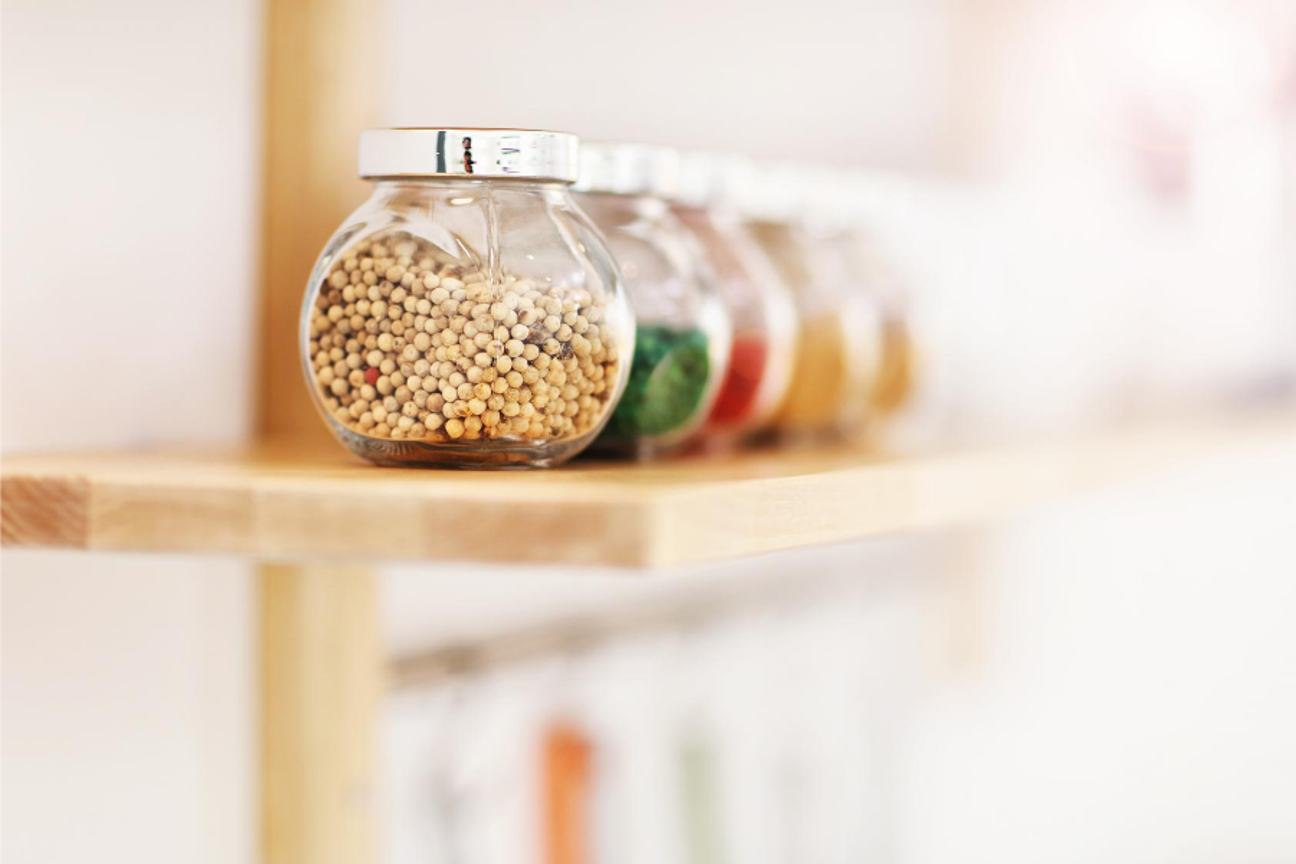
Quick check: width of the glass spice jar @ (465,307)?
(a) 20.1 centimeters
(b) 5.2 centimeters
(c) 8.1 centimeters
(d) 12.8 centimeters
c
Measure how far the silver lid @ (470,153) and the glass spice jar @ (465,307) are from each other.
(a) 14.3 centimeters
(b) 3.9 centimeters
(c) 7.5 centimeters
b
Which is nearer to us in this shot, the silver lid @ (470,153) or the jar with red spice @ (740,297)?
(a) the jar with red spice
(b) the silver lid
b
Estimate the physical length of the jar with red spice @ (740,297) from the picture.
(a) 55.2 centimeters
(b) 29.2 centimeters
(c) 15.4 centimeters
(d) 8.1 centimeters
d
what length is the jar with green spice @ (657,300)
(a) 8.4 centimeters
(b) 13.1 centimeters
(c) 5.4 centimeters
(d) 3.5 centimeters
a
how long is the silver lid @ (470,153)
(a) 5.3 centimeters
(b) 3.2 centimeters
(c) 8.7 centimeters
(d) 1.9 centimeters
a
